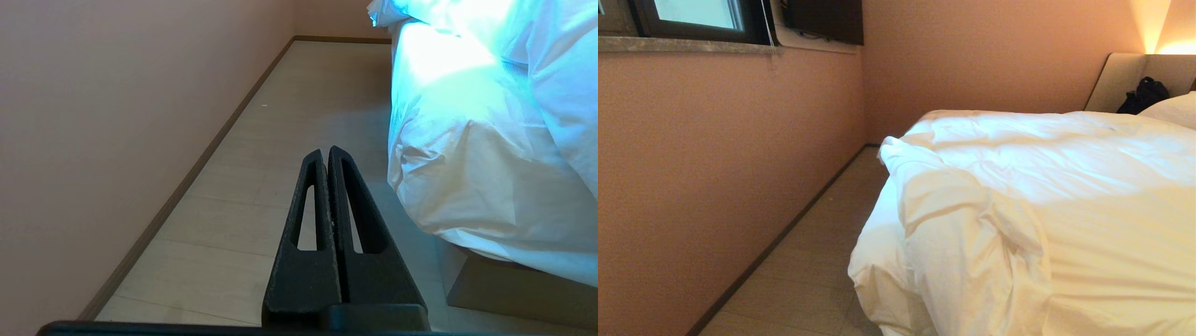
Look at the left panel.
### What depth does the camera see the hanging duvet at 490,141 at in millimeters? Answer in JSON.
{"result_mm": 446}

### What depth does the camera see the surface at 151,192 at in millimeters? Answer in JSON.
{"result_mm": 1007}

### What depth does the camera see the surface at 151,96 at in millimeters? Answer in JSON.
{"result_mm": 934}

